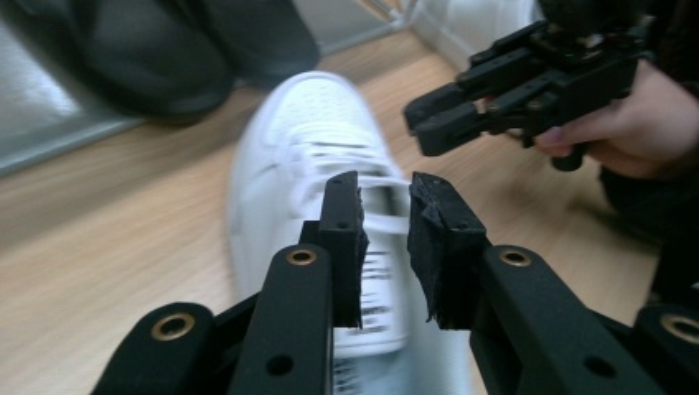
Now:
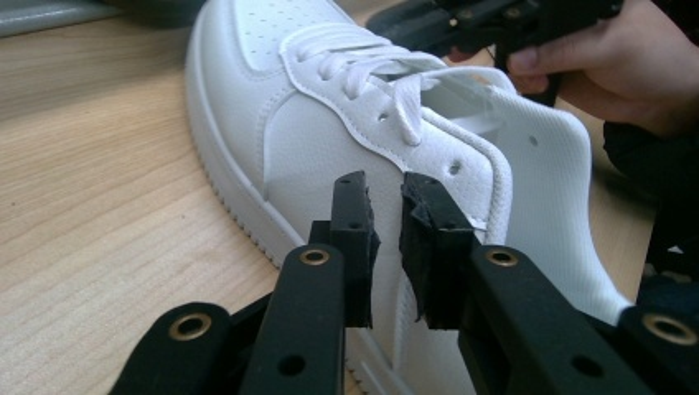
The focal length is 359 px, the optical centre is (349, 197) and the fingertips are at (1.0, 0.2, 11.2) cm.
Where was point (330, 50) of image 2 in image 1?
[314, 142]
